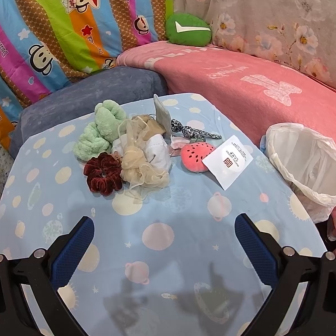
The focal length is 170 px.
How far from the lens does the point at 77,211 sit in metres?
0.273

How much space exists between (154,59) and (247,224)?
89.9 centimetres

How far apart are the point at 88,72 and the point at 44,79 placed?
0.895ft

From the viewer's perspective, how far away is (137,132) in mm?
284

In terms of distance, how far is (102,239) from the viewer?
0.240m

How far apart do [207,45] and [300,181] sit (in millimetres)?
1175

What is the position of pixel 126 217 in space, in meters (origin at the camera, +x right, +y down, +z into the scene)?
(-0.066, 0.080, 0.264)

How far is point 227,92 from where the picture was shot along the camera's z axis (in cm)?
52.4

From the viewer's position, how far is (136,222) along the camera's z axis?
0.847 feet

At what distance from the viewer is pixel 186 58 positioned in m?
0.738

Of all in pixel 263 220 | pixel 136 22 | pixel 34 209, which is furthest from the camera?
pixel 136 22

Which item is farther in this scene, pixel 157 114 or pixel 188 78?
pixel 188 78

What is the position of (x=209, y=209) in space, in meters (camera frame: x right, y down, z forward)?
(0.067, 0.067, 0.266)

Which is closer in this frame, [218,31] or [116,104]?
[116,104]

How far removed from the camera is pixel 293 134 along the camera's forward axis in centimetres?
38.3

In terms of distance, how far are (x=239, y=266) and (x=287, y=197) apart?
163 millimetres

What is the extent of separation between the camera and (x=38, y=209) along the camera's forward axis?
274 mm
